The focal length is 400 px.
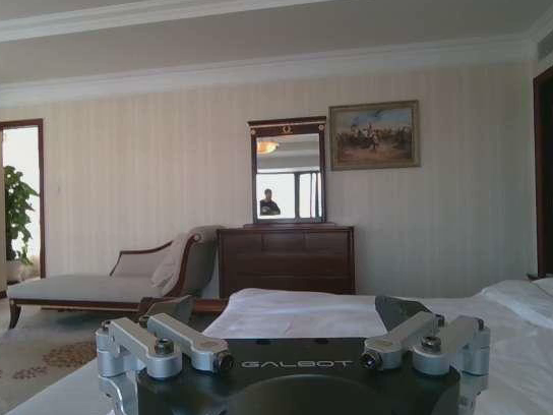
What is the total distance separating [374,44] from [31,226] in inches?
166.97

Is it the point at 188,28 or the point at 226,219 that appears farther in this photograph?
the point at 226,219

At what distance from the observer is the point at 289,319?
4.490 feet

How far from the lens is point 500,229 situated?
138.06 inches

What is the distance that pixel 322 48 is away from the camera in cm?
361.3

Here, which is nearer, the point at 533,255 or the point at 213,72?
the point at 533,255

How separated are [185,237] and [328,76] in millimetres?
1973

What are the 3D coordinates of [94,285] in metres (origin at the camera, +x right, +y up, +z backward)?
(-1.632, -0.696, -3.499)

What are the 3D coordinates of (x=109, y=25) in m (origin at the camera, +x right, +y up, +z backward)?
(-1.286, 1.396, -3.025)

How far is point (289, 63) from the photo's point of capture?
3801 mm

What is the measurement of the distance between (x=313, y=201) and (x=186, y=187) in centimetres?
126.4

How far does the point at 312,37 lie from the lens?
3374 millimetres

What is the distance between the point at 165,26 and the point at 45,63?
1.436 m

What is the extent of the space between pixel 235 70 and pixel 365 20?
1326 millimetres

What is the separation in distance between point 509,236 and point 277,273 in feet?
6.677

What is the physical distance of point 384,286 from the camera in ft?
11.985

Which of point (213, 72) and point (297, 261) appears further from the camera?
point (213, 72)

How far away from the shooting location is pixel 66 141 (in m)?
4.147

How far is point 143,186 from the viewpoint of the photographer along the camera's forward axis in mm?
4014

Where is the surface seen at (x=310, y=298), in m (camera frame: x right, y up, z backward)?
(0.140, -0.379, -1.668)

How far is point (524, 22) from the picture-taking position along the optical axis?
3.273 m
